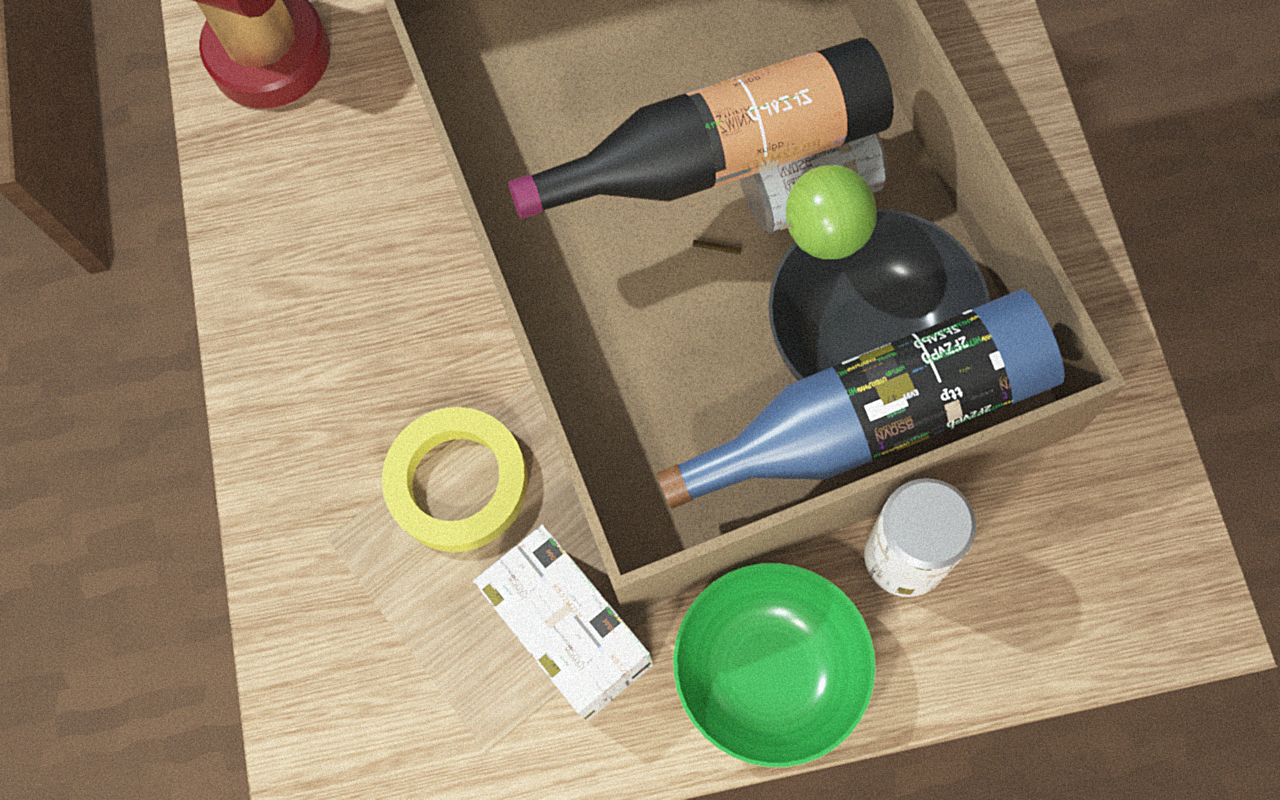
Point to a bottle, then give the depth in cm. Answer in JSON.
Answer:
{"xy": [726, 131], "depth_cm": 99.7}

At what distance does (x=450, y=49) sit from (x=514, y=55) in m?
0.060

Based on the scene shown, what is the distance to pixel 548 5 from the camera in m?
1.219

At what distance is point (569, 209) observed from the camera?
1153 mm

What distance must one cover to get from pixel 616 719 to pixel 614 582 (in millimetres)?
148

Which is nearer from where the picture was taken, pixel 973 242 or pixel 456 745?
pixel 456 745

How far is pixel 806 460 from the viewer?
0.956 meters

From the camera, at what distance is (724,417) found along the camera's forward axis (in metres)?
1.087

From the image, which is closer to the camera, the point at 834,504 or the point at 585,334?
the point at 834,504

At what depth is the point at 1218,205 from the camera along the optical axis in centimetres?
207.1

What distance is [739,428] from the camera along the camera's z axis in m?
1.084

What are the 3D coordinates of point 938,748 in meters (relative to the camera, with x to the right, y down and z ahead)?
(0.416, 0.486, 1.837)

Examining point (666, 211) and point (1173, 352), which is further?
point (1173, 352)

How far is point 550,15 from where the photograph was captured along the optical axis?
121.6 cm

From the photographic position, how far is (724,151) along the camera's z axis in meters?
1.001

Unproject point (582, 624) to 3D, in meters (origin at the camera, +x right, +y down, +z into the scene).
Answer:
(-0.042, 0.165, 0.967)

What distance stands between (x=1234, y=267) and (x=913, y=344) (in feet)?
4.294

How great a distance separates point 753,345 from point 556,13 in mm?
372
